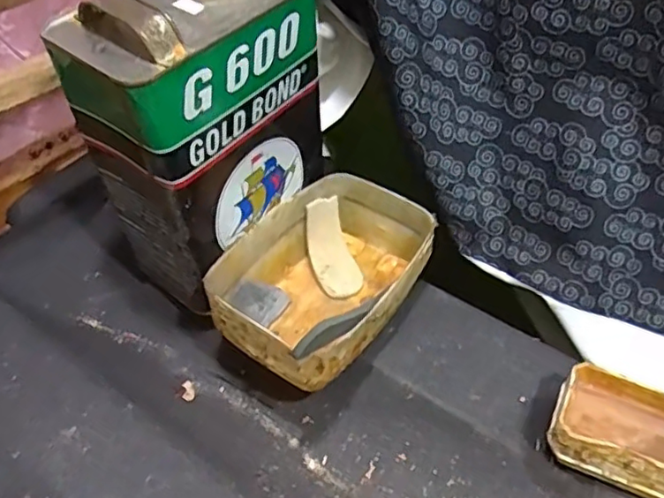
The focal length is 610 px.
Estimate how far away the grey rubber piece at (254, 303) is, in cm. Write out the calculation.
Edges: (236, 284), (281, 314)
Actual size ≈ 4.5 cm
Size in pixels = √((281 − 236)² + (314 − 284)²) = 54 px
Distance = focal length × actual size ÷ size in pixels = 610 × 4.5 ÷ 54 = 50.8 cm
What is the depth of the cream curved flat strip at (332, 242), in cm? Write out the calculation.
Edges: (314, 199), (346, 297)
Actual size ≈ 9.2 cm
Size in pixels = √((346 − 314)² + (297 − 199)²) = 103 px
Distance = focal length × actual size ÷ size in pixels = 610 × 9.2 ÷ 103 = 54.5 cm
